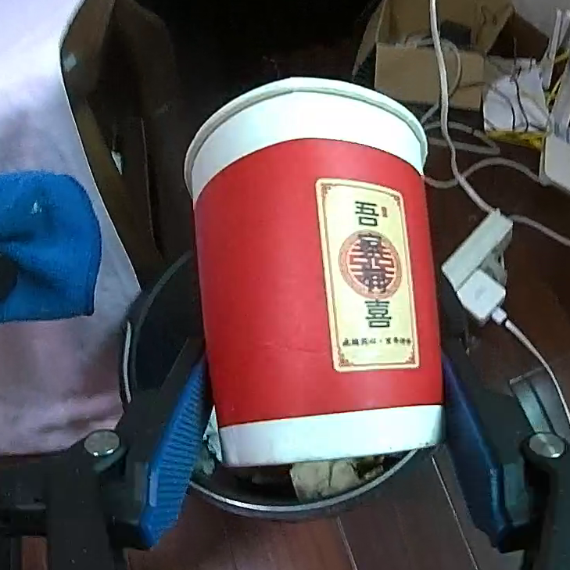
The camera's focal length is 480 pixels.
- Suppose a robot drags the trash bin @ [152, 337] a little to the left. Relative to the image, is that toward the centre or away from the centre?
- Away from the centre.
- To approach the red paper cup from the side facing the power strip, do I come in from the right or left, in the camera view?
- Right.
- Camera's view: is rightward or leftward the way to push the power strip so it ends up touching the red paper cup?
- Leftward.
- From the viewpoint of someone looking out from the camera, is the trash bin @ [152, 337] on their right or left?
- Left.
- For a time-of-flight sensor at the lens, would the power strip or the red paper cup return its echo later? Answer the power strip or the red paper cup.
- The power strip.
